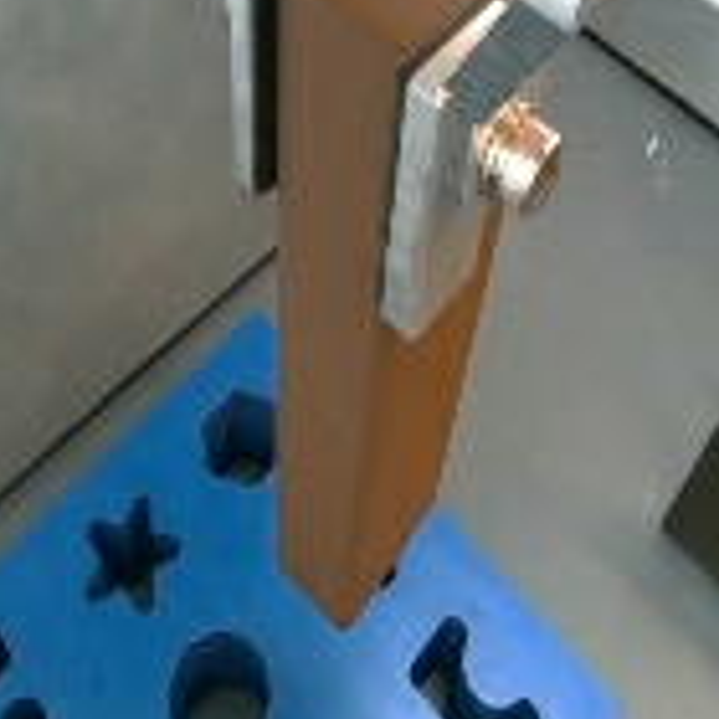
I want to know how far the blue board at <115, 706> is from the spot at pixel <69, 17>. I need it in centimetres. 26.5
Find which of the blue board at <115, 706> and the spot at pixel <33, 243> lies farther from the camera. spot at pixel <33, 243>
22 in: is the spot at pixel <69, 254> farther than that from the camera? no
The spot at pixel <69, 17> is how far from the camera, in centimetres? 41.6
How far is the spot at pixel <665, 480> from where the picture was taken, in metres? 0.456
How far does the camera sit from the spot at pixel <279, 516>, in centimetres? 23.1
